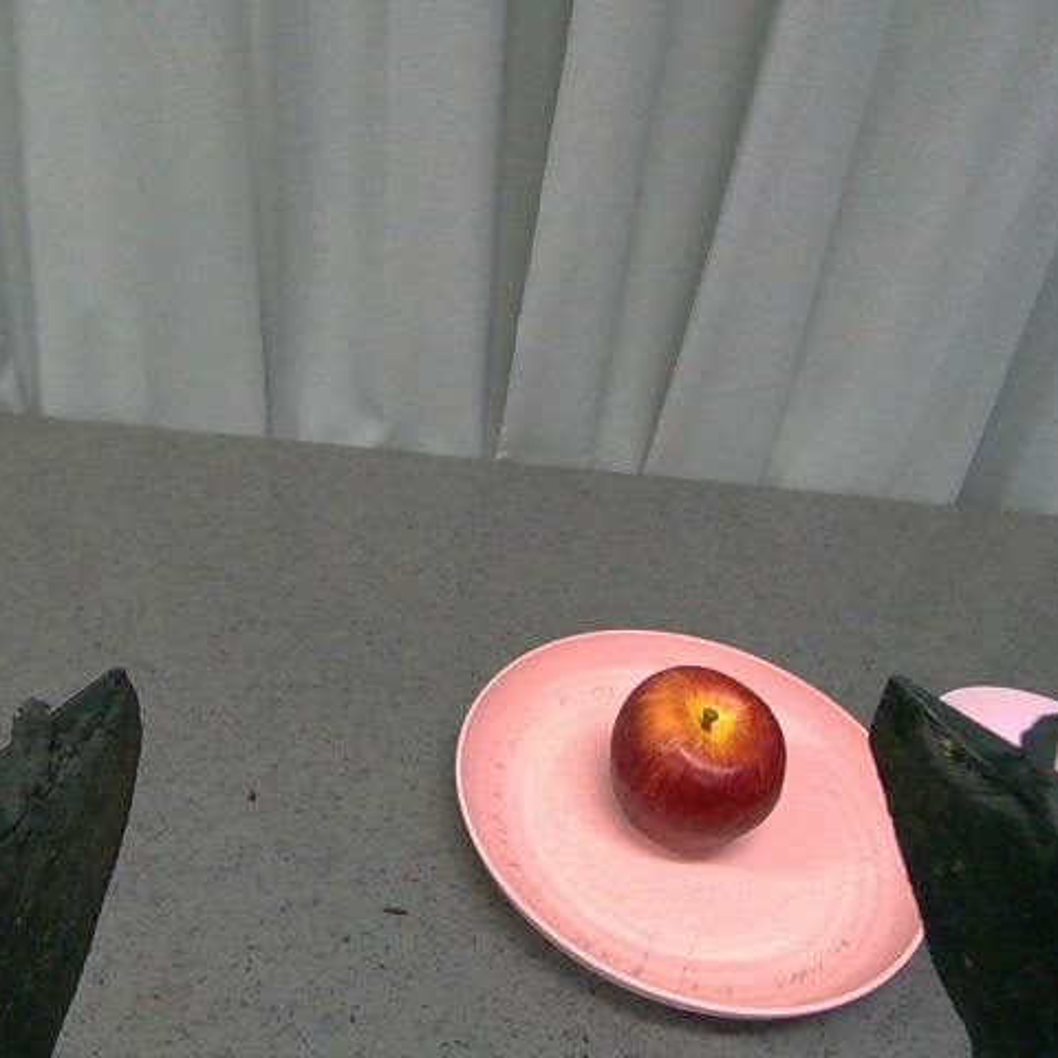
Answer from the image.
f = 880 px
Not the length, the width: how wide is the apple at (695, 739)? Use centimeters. approx. 8.0 cm
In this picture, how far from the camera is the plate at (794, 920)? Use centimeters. approx. 39.4 cm
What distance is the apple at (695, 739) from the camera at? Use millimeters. approx. 388 mm
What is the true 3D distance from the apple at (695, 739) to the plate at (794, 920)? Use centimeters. approx. 9.6 cm
